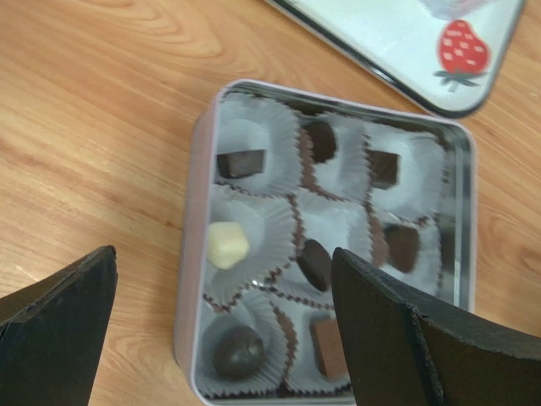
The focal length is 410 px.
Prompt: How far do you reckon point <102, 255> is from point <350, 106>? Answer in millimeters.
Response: 193 mm

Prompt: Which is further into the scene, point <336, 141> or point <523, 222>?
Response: Point <523, 222>

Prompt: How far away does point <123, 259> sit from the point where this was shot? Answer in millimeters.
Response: 254 mm

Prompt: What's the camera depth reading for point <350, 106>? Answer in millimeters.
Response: 270 mm

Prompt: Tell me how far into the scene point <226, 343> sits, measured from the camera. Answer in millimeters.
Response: 249 mm

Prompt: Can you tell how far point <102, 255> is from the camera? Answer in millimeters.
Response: 127 mm

